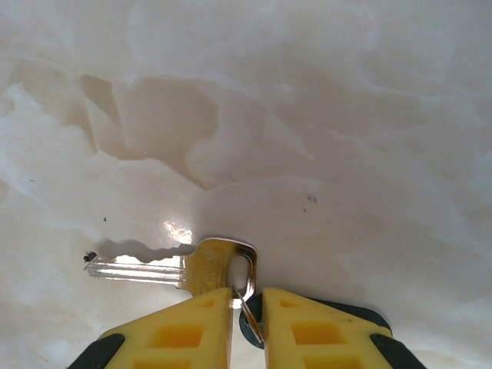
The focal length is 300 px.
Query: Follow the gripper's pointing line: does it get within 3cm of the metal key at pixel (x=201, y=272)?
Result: Yes.
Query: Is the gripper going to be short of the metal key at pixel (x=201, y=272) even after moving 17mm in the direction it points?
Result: No.
